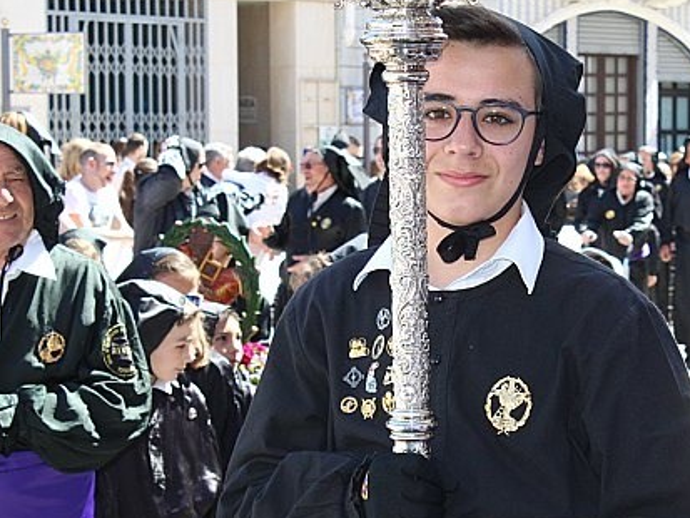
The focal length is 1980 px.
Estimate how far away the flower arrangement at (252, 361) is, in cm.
760.2
